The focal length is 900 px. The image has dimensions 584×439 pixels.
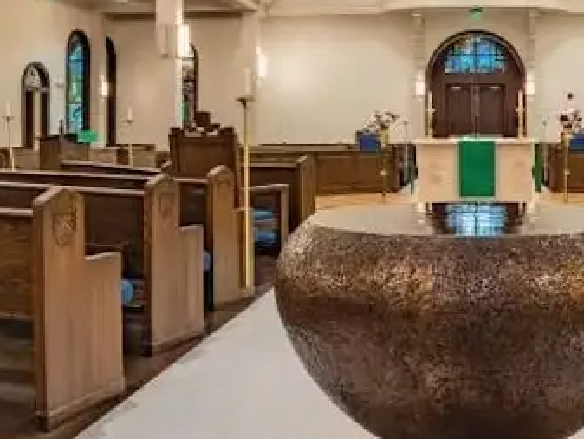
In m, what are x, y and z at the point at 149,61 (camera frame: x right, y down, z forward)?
(-2.50, -2.89, 17.22)

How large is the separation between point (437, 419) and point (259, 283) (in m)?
4.45

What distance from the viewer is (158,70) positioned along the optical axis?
17284mm

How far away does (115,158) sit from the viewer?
44.1 feet

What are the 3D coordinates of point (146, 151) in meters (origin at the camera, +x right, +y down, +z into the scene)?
(-2.08, -1.00, 14.00)

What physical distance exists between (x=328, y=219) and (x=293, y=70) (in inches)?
574

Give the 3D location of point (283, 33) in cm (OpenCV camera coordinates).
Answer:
(-11, -335, 1653)

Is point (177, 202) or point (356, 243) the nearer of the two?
point (356, 243)

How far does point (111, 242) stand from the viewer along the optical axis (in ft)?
14.5

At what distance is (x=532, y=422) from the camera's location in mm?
1777

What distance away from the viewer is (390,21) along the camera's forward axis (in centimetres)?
1615

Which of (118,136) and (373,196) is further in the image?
(118,136)

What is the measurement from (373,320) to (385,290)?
65mm

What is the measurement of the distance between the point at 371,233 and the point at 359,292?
0.15m

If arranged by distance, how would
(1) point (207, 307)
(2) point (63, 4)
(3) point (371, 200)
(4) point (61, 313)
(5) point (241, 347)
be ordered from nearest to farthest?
1. (4) point (61, 313)
2. (5) point (241, 347)
3. (1) point (207, 307)
4. (3) point (371, 200)
5. (2) point (63, 4)

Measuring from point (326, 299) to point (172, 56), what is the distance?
32.4ft

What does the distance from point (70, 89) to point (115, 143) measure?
1336 mm

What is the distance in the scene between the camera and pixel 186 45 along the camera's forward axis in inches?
465

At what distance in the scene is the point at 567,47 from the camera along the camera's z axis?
51.0 feet

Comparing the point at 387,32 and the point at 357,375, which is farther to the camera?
the point at 387,32

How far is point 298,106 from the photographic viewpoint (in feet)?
54.6

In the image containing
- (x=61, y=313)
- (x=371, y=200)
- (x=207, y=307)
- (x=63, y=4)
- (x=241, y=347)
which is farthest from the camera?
(x=63, y=4)

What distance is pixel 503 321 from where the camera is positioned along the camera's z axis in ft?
5.62
